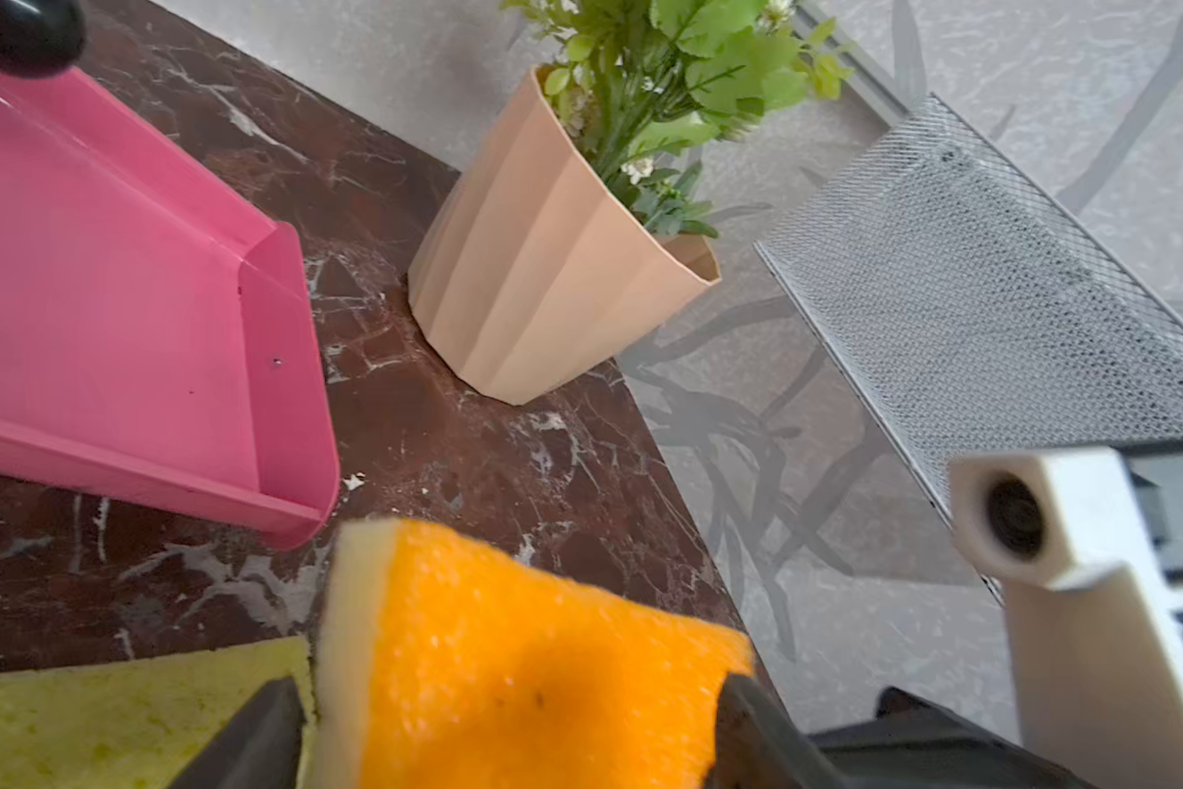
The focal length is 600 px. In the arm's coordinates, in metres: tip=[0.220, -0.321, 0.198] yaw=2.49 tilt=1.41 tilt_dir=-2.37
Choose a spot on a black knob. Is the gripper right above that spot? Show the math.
Black knob: pixel (12, 12)
Where the gripper would land: (476, 723)
Gap right in the picture ≈ -0.137 m
Gap up in the picture ≈ 0.127 m
Picture right, in the arm's axes = (cos(yaw), sin(yaw)) = (cos(2.49), sin(2.49)) = (-0.795, 0.606)
Picture up, in the arm's axes = (-sin(yaw), cos(yaw)) = (-0.606, -0.795)
Move = gap right × picture right + gap up × picture up = -0.137 × (-0.795, 0.606) + 0.127 × (-0.606, -0.795) = (0.032, -0.184) m
Goal = tip + move = (0.220, -0.321) + (0.032, -0.184) = (0.252, -0.505) m
Length of the move = √(0.032² + (-0.184)²) = 0.187 m
Lined up (within 0.02 m)? 0.187 ≥ 0.02, so no
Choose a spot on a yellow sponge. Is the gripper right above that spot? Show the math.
Yellow sponge: pixel (53, 752)
Where the gripper would land: (476, 723)
Gap right in the picture ≈ -0.033 m
Gap up in the picture ≈ 0.033 m, ignoring height (the point only appears below the landing spot because of the viewpoint)
Picture right, in the arm's axes = (cos(yaw), sin(yaw)) = (cos(2.49), sin(2.49)) = (-0.795, 0.606)
Picture up, in the arm's axes = (-sin(yaw), cos(yaw)) = (-0.606, -0.795)
Move = gap right × picture right + gap up × picture up = -0.033 × (-0.795, 0.606) + 0.033 × (-0.606, -0.795) = (0.006, -0.046) m
Goal = tip + move = (0.220, -0.321) + (0.006, -0.046) = (0.226, -0.367) m
Length of the move = √(0.006² + (-0.046)²) = 0.046 m
Lined up (within 0.02 m)? 0.046 ≥ 0.02, so no
